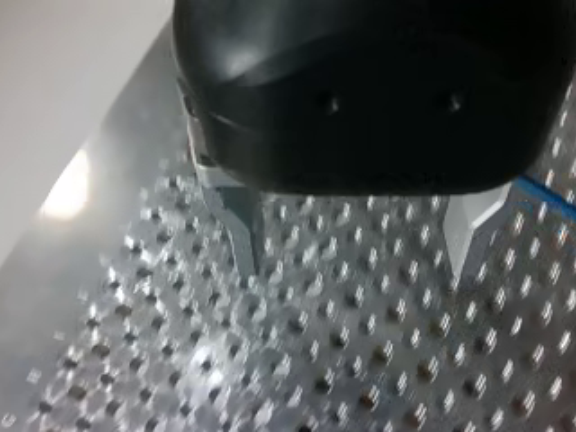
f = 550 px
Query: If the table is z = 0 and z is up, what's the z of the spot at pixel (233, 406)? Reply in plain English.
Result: The spot at pixel (233, 406) is 0.0 inches above the table.
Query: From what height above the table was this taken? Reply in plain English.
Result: The lens's height over the table is 9.6 inches.
